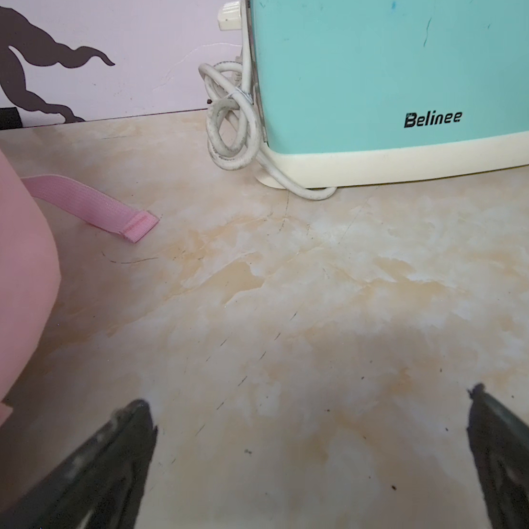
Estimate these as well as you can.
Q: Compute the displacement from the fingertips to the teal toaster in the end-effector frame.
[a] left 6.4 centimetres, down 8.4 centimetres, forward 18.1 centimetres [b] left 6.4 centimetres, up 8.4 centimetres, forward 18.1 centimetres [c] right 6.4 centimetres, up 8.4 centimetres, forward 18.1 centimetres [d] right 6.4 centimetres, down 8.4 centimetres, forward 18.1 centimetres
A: c
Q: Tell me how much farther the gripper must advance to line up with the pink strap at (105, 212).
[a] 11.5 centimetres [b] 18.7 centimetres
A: b
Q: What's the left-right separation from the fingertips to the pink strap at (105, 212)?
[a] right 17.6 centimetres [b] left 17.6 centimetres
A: b
